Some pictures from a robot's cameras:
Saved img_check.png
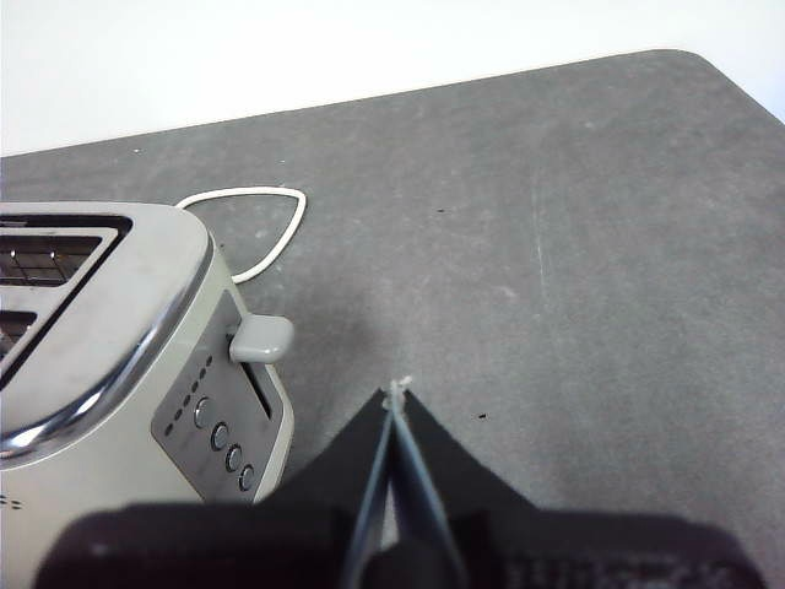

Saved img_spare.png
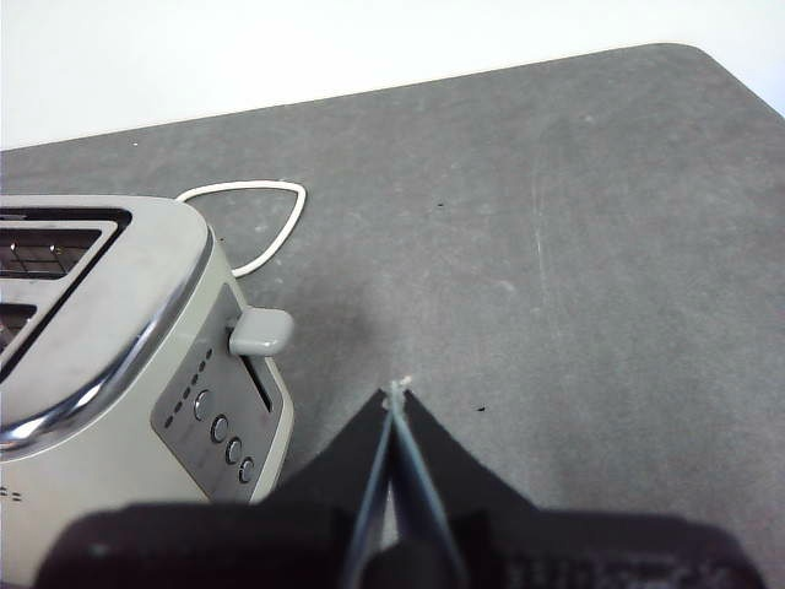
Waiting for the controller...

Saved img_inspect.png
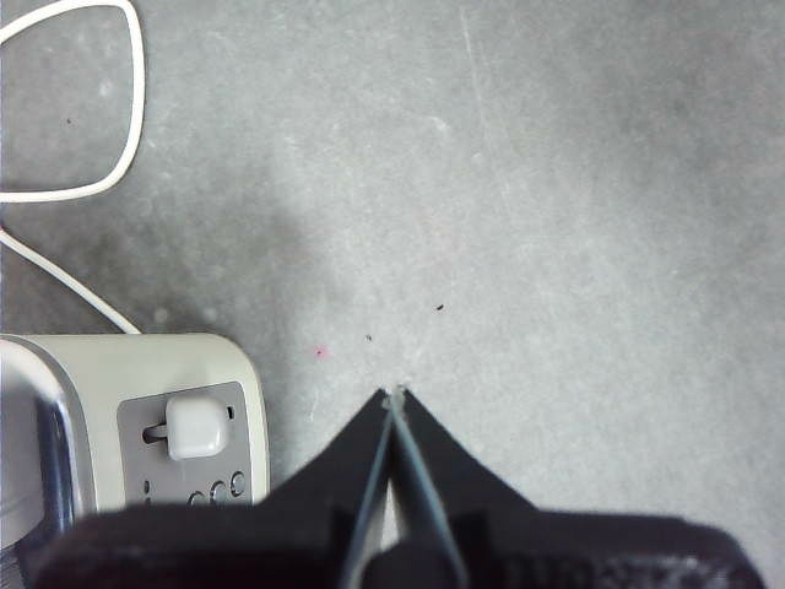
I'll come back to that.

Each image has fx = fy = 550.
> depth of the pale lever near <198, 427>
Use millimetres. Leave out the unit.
254
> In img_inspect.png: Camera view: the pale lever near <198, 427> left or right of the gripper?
left
